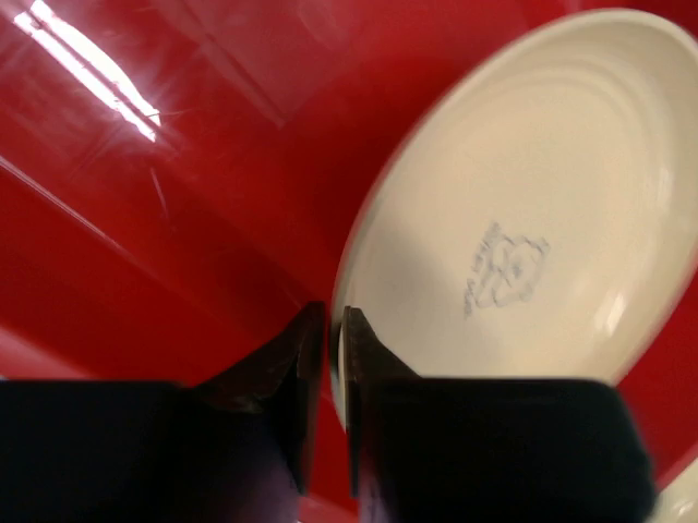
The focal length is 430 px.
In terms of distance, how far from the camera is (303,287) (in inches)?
8.35

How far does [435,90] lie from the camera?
0.20m

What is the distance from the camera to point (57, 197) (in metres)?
0.16

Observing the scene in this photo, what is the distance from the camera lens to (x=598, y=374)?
0.26 meters

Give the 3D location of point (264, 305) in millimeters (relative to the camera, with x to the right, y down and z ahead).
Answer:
(-41, 19, 208)

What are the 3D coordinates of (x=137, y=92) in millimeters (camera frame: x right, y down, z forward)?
(-80, -66, 162)

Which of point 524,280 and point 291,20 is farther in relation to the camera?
point 524,280

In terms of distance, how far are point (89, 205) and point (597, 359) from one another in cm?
27.7

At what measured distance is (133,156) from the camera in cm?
16.9

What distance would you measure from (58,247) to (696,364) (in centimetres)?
34.7

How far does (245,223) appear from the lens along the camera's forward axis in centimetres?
19.2

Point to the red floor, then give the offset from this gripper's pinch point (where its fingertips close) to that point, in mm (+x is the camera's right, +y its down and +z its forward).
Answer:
(164, 218), offset (-72, -37, 31)

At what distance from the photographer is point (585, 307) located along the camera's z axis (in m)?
0.24

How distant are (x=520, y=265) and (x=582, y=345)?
0.08 m

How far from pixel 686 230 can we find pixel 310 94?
0.21m

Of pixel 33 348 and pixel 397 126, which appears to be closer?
pixel 33 348

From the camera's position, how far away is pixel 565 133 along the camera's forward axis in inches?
6.95

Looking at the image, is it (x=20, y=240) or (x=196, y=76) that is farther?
(x=196, y=76)
